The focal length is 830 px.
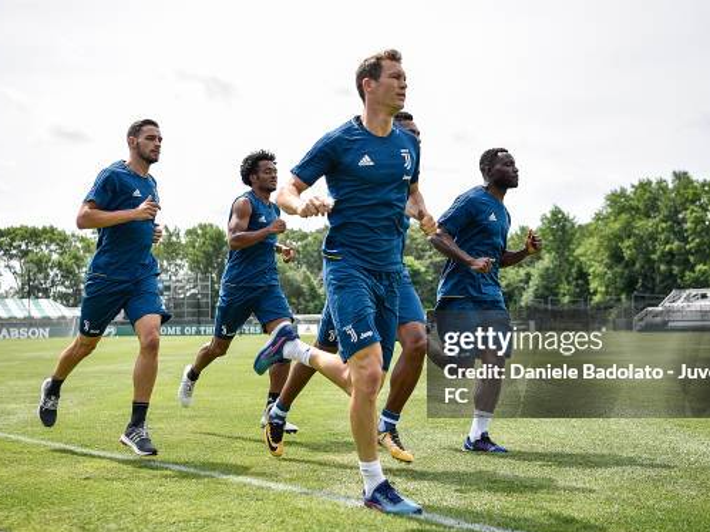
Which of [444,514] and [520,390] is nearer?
[444,514]

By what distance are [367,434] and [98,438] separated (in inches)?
155

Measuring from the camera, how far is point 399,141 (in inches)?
216

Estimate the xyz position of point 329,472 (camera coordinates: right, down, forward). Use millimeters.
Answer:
(-188, 1522, 6066)

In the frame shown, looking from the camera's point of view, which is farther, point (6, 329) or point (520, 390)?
point (6, 329)

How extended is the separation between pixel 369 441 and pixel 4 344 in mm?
42304

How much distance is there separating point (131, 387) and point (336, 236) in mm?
10084

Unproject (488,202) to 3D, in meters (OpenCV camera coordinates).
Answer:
(1.25, -0.59, 7.74)

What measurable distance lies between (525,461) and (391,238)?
2462mm

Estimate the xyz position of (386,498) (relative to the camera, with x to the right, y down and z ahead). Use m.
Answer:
(0.18, 1.33, 4.74)

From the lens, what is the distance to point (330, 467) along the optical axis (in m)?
6.34

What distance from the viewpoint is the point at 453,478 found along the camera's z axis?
19.3 feet

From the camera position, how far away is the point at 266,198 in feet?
29.2

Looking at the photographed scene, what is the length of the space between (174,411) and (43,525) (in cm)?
624

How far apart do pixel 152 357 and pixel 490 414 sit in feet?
10.0

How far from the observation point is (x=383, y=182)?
210 inches

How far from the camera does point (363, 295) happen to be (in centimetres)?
512

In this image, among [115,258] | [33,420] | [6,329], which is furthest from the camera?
[6,329]

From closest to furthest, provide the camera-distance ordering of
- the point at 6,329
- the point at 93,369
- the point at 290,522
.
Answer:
the point at 290,522 → the point at 93,369 → the point at 6,329

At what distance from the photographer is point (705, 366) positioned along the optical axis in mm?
17790

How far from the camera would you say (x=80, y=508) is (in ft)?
15.7

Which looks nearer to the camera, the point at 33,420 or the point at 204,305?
the point at 33,420

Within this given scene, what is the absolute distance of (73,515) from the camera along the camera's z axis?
461 cm
